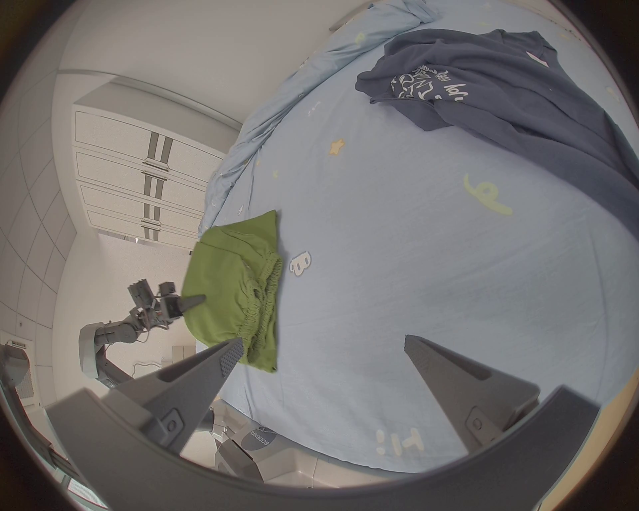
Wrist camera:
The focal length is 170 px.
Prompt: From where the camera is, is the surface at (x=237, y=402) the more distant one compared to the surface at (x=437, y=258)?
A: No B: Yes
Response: B

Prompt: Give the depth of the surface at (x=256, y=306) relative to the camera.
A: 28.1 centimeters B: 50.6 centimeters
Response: A

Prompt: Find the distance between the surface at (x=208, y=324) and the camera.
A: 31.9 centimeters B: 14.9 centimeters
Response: A

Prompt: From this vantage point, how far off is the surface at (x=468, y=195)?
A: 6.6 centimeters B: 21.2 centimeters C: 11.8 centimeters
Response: C

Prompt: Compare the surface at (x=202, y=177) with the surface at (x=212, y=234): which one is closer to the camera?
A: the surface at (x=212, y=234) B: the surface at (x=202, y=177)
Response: A

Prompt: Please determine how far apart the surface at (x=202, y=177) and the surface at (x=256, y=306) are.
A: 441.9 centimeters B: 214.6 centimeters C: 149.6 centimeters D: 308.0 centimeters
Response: C

